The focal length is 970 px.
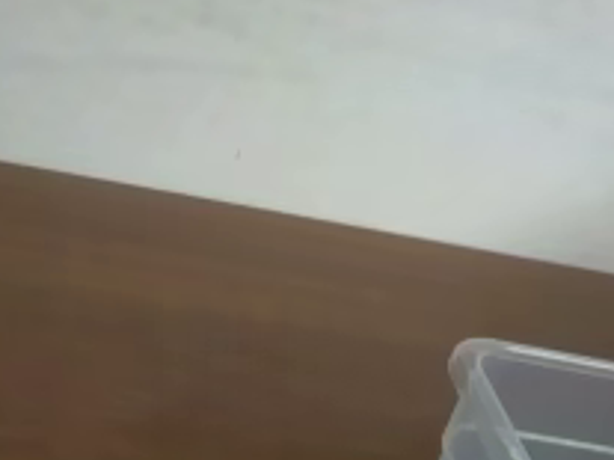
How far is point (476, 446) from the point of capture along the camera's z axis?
0.316 m

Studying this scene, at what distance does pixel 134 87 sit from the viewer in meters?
0.601

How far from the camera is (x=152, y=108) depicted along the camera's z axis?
609 mm

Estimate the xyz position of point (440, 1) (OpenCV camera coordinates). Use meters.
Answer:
(0.078, -0.140, 0.626)

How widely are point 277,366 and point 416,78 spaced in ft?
0.802

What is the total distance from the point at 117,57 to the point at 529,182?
29.5cm

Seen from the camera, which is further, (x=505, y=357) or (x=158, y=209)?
(x=158, y=209)

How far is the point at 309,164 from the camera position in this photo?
65.1 centimetres

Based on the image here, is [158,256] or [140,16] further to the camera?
[140,16]

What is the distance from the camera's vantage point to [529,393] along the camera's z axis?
1.139 ft

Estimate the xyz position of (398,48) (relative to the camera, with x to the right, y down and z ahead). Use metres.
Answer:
(0.054, -0.113, 0.633)

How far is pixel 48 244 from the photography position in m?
0.518

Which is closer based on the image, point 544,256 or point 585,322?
point 585,322

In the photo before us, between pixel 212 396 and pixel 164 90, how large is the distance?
0.239m

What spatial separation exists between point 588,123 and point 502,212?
79 millimetres

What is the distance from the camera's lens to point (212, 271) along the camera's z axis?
0.553 m

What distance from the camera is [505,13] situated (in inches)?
25.16

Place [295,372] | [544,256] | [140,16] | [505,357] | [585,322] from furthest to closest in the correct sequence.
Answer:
[544,256] > [585,322] > [140,16] > [295,372] > [505,357]

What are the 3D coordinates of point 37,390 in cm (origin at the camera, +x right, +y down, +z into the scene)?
(-11.6, 6.9, 40.1)

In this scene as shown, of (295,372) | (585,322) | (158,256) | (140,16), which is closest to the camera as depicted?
(295,372)

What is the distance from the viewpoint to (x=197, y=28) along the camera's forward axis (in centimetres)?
59.5

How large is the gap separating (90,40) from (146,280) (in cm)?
16.2

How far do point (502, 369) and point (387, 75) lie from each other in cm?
33.1
